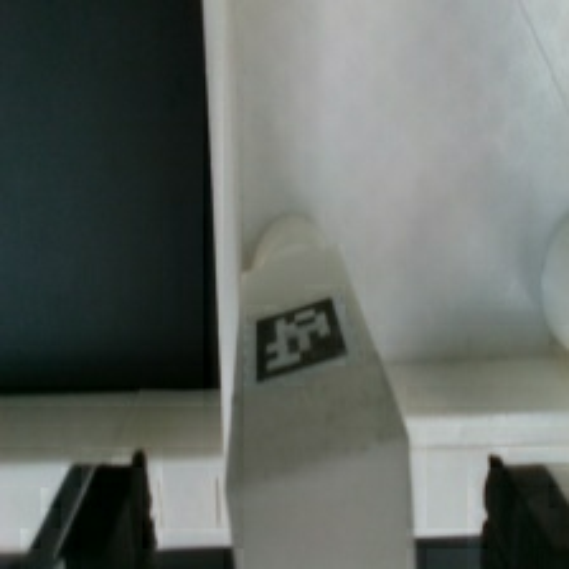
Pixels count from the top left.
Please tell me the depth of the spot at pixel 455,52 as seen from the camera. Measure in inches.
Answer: 5.7 in
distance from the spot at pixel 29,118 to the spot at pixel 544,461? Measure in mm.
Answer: 198 mm
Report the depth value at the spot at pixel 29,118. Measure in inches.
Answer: 5.6 in
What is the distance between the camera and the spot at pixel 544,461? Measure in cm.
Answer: 14.5 cm
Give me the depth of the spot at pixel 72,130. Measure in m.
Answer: 0.144 m
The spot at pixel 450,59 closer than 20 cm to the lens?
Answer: yes
